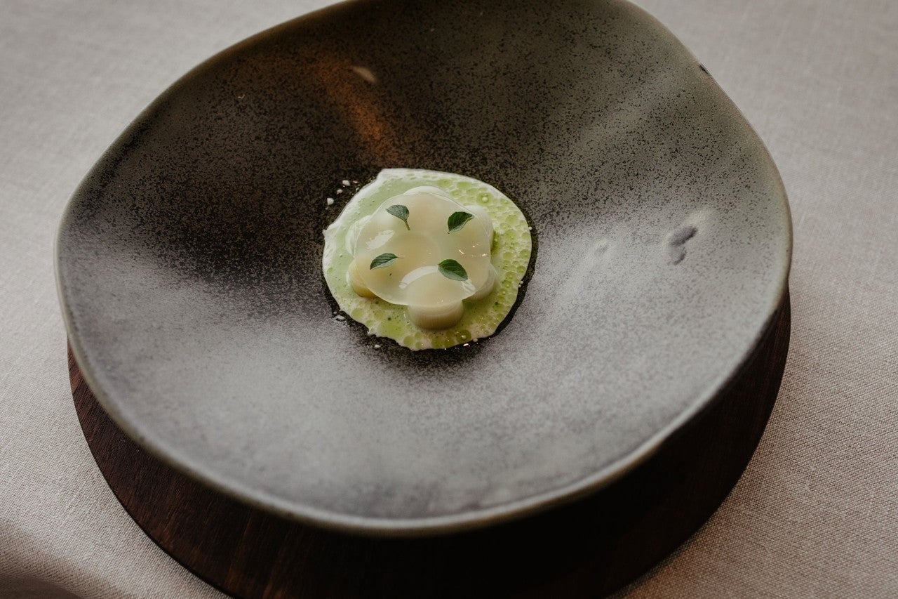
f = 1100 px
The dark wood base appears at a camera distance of 380 millimetres.
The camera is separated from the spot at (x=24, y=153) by 549 millimetres.
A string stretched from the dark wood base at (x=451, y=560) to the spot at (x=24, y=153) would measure 316 millimetres.
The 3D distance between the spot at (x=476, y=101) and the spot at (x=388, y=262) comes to 105 millimetres.
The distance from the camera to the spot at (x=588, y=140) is 491 millimetres.
